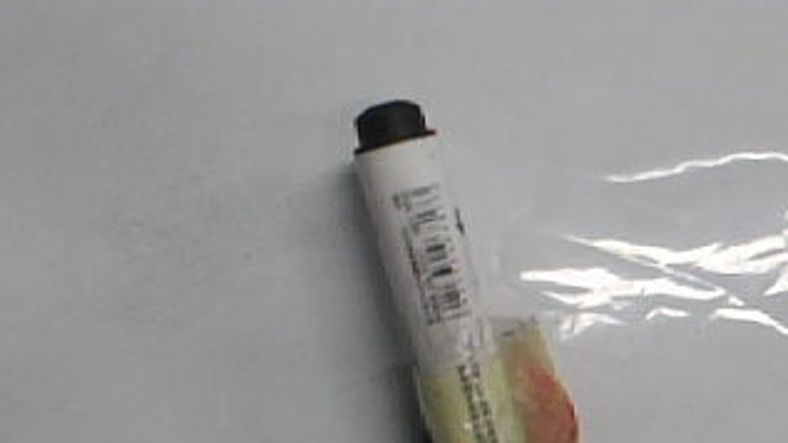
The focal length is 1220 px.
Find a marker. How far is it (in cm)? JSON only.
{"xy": [466, 384], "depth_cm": 22.6}
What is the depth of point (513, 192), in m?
0.25
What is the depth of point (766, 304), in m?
0.25
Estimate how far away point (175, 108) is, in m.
0.24
